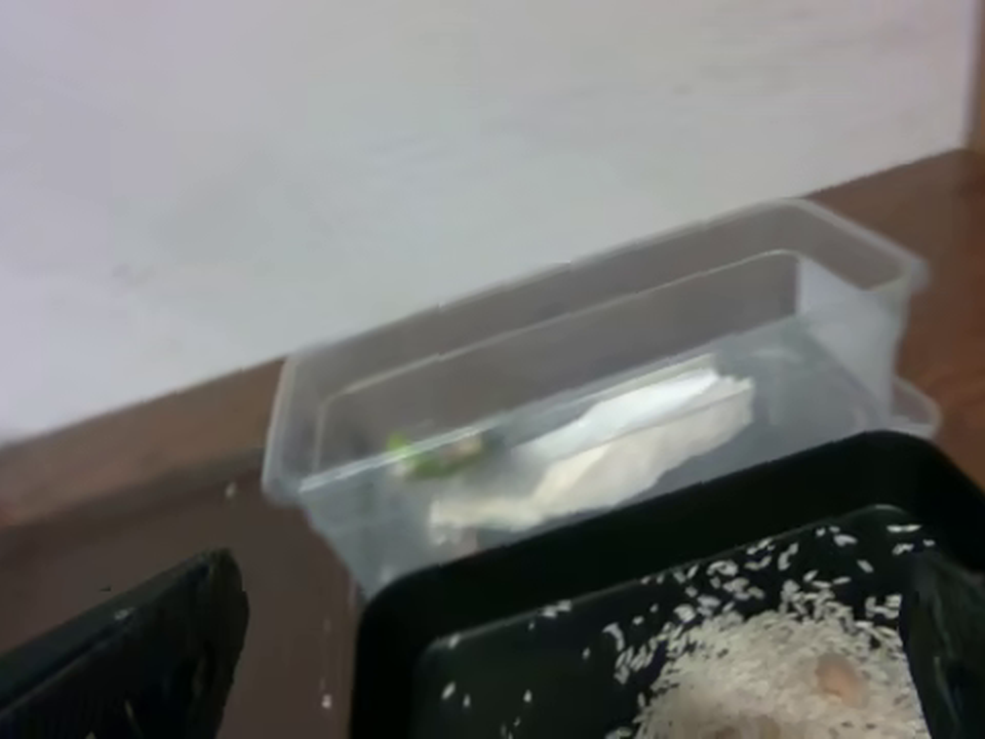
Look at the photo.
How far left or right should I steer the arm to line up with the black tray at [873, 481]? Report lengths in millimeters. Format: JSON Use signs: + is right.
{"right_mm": 149}
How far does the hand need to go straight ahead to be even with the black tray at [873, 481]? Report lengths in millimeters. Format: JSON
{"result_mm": 199}
